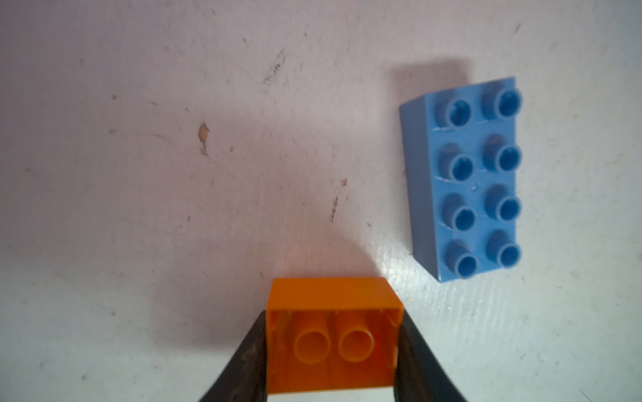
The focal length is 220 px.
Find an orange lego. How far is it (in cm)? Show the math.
Pixel: (331, 309)
Edge pixels: (266, 335), (398, 334)
Size in pixels = √((398 − 266)² + (335 − 334)²) = 132 px
Actual size ≈ 4.5 cm
Depth = focal length × actual size ÷ size in pixels = 220 × 4.5 ÷ 132 = 7.5 cm
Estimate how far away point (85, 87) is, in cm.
7.7
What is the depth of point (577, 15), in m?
0.09
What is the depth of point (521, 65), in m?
0.09
